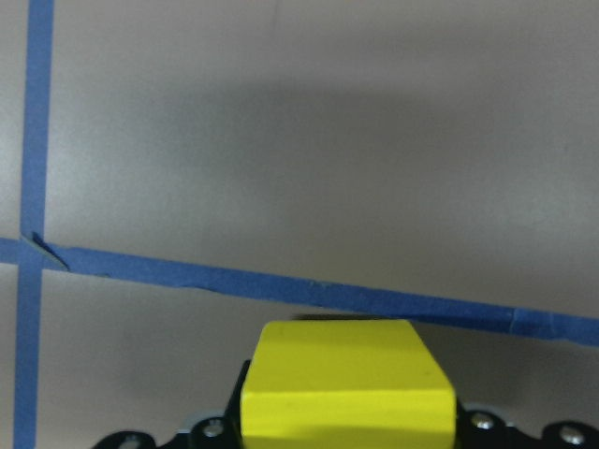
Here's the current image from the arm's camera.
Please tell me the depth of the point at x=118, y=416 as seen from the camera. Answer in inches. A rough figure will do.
about 7 in
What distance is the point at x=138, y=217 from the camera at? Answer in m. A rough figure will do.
about 0.16 m
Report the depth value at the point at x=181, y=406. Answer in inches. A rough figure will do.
about 7 in
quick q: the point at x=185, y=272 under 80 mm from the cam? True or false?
false
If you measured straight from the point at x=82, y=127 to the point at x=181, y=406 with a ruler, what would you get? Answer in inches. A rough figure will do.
about 4 in
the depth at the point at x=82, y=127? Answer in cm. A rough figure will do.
about 16 cm
